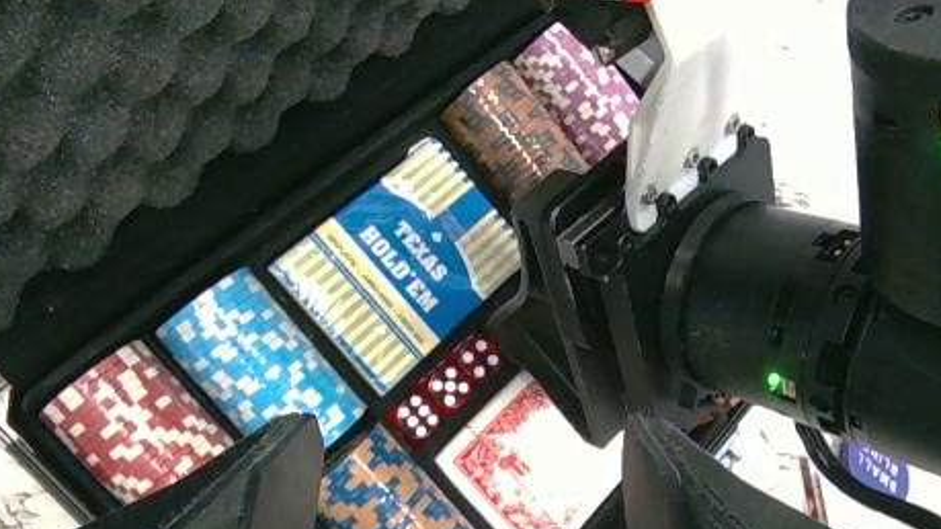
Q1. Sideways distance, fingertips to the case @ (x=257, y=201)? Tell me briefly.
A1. Roughly 0.083 metres to the left.

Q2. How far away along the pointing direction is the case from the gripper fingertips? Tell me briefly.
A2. Roughly 0.140 metres.

